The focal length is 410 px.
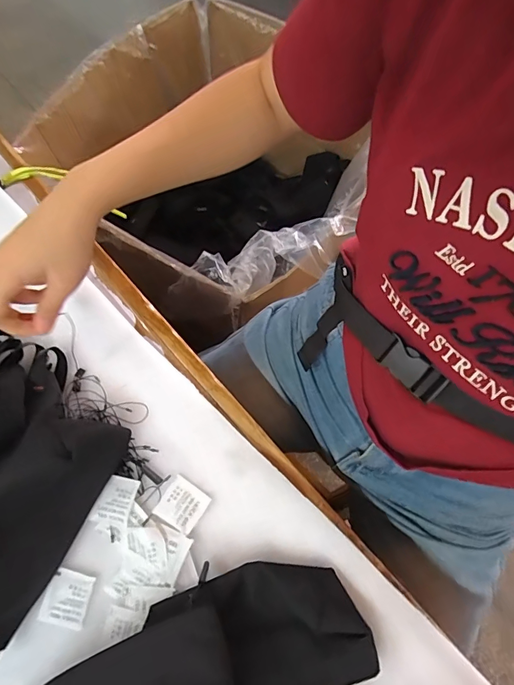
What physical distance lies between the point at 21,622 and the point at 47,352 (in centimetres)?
23.9

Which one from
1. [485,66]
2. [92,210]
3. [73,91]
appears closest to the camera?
[485,66]

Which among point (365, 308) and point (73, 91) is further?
point (73, 91)

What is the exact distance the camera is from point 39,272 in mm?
324

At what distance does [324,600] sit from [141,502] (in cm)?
18.2

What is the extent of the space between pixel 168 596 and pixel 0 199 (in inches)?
18.05

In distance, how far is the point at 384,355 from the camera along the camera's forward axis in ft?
1.130

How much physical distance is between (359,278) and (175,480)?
10.04 inches

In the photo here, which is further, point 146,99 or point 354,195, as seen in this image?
point 146,99

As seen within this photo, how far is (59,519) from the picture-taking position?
355 mm

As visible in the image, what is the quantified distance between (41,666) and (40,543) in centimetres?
10.0

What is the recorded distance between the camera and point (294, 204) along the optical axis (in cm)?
100.7

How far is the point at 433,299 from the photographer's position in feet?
0.902

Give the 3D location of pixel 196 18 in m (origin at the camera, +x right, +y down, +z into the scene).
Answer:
(-0.139, -0.745, 0.940)

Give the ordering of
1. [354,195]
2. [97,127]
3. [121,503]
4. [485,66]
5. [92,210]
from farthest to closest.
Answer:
[97,127], [354,195], [121,503], [92,210], [485,66]

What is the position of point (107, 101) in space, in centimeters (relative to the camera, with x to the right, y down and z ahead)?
(-32.1, -51.7, 87.8)

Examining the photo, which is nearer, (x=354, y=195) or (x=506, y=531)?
(x=506, y=531)

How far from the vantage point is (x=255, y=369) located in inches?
20.16

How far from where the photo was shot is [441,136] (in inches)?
8.92

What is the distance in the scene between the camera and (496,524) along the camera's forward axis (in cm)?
41.4

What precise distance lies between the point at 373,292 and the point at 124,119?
2.834ft

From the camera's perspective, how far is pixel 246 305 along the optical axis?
661 mm

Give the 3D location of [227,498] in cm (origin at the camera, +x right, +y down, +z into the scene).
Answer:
(-2.8, 14.7, 38.6)
